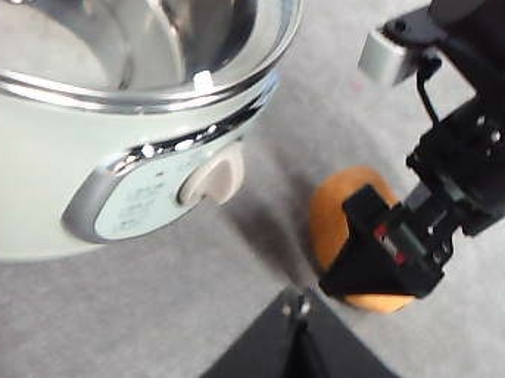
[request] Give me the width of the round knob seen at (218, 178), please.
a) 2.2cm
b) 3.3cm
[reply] b
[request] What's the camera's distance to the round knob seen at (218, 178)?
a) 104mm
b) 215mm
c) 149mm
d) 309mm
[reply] d
